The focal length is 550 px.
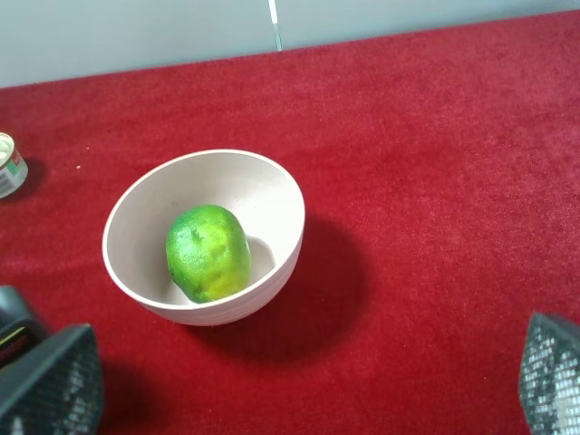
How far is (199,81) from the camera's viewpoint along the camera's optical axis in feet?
2.056

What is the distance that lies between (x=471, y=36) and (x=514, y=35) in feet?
0.149

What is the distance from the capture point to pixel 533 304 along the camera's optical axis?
0.411 metres

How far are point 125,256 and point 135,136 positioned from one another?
20.4cm

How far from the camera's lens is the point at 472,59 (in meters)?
0.601

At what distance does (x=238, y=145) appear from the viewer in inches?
21.70

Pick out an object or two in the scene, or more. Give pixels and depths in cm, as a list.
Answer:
- bowl [272, 181]: 44.2 cm
- lime [207, 253]: 40.2 cm

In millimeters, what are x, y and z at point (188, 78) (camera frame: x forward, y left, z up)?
(633, 119, 160)

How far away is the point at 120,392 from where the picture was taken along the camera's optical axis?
1.327 feet

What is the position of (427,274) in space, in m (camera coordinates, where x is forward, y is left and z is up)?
(0.437, -0.106, -0.044)

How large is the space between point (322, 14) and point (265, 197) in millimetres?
277

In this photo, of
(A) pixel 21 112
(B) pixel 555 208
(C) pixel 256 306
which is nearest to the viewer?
(C) pixel 256 306

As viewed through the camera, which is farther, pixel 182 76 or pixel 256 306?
pixel 182 76

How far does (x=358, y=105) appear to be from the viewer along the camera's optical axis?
57.2 cm

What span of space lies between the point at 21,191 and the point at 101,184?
3.20 inches

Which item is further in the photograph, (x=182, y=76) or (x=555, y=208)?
(x=182, y=76)

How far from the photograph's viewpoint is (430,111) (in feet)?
1.819

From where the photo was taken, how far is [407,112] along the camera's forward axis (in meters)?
0.558
